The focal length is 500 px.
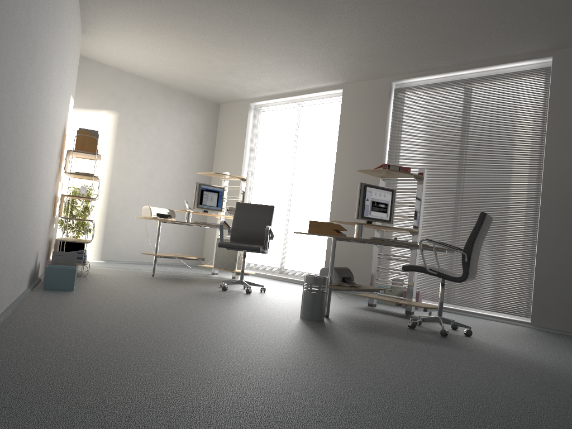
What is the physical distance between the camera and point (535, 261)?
5.26 meters

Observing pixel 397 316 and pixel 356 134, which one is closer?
pixel 397 316

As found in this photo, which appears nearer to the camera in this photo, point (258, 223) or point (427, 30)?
point (427, 30)

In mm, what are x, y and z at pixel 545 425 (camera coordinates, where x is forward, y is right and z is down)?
(2067, 1082, 882)

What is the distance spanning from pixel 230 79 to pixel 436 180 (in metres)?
3.48

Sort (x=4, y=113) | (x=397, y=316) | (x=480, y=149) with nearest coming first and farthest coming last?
(x=4, y=113), (x=397, y=316), (x=480, y=149)

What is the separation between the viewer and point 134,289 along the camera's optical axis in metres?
4.92

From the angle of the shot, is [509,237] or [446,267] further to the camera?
[446,267]

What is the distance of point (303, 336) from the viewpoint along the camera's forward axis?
343cm

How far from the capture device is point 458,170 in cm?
603

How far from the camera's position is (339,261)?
6.97m

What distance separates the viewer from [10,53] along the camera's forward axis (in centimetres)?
235

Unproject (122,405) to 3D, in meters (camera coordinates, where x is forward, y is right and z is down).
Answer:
(1.79, -0.59, 0.69)

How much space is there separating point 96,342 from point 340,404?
1.39m

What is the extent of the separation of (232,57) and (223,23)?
104 centimetres

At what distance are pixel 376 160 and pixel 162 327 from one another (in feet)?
14.2

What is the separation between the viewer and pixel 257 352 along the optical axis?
2810 mm

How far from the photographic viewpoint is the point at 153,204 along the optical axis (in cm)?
822

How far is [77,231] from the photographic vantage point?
6901 millimetres

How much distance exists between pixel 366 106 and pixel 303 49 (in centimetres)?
135

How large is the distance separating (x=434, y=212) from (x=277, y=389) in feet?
14.7

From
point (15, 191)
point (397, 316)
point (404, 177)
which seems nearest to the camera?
point (15, 191)

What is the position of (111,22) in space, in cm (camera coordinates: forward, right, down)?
(589, -207, -228)
